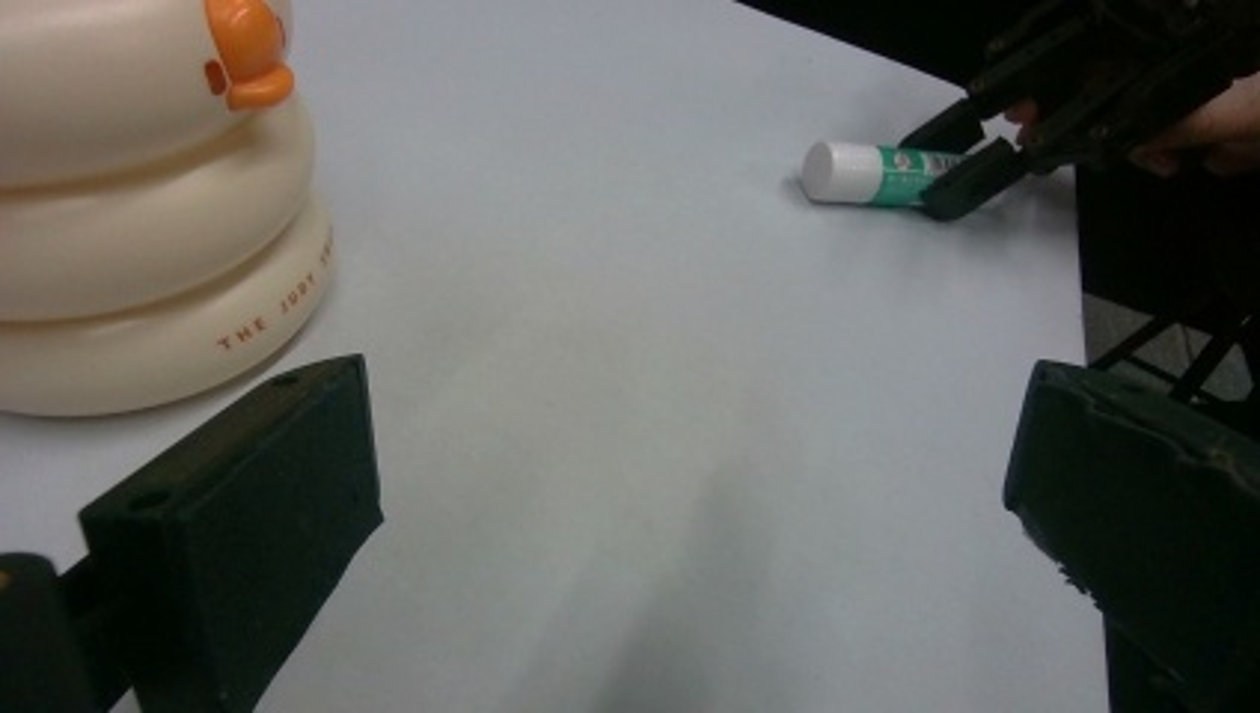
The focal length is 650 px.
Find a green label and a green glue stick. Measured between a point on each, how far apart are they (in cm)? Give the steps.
Green label: at (910, 167), depth ≈ 28.5 cm
Green glue stick: at (860, 173), depth ≈ 27.9 cm
Offset in the image plane ≈ 2.5 cm
Depth offset = 28.5 - 27.9 = 0.6 cm
Distance = √(offset in the image plane² + depth offset²) = √(2.5² + 0.6²) = 2.6 cm
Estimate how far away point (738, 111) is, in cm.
34.0
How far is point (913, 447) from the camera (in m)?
0.206
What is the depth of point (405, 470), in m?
0.166
